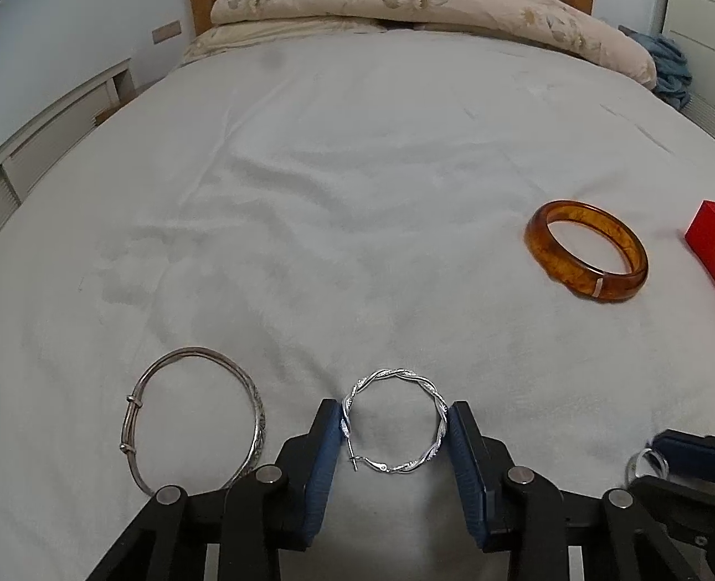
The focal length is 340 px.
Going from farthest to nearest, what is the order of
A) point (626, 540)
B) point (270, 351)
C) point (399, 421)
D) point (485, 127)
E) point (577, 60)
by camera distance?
point (577, 60) → point (485, 127) → point (270, 351) → point (399, 421) → point (626, 540)

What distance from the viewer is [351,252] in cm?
17.2

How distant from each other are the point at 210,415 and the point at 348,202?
0.139 metres

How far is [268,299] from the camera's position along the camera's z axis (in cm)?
15.6

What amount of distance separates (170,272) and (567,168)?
0.296m

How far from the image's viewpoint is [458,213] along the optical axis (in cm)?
18.8

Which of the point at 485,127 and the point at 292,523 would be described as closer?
the point at 292,523

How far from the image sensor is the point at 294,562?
0.084m

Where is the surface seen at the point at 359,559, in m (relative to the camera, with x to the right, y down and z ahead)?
(-0.002, 0.085, 0.084)

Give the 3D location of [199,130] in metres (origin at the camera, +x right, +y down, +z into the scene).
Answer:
(-0.185, -0.187, 0.335)

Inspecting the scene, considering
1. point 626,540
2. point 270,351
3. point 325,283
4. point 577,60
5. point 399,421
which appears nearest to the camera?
point 626,540

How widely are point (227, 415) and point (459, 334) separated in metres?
0.099

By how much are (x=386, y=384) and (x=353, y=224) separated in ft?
0.312

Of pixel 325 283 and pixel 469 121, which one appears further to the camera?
pixel 469 121

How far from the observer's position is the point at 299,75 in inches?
17.91

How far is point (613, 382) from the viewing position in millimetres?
112

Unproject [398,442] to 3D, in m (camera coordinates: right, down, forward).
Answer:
(0.014, 0.052, 0.109)

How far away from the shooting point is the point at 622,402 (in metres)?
0.105

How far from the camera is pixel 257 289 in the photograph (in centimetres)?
16.1

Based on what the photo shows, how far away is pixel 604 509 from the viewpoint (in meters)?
0.051

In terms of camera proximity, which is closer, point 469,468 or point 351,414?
point 469,468

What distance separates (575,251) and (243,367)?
0.179 m

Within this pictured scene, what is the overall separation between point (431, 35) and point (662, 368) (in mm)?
1055
